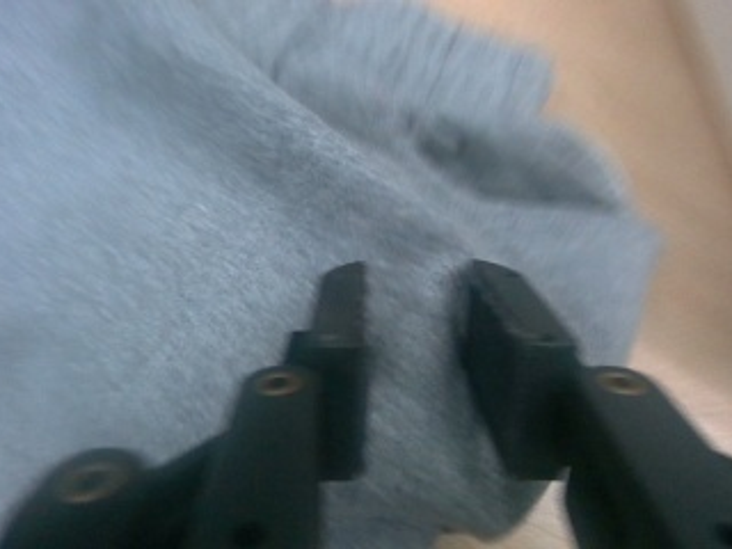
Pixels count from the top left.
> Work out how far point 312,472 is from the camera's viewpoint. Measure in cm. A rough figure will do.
That's 6 centimetres.
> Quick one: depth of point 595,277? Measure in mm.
Its depth is about 157 millimetres.
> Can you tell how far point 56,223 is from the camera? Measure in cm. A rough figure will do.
It's 18 centimetres away.
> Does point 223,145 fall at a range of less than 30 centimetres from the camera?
Yes
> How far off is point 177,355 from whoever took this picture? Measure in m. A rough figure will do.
Around 0.15 metres.
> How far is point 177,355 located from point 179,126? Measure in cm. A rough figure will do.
Best guess: 8 centimetres.
